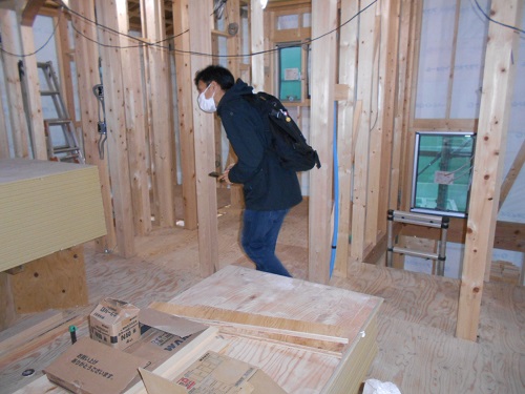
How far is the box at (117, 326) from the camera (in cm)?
156.9
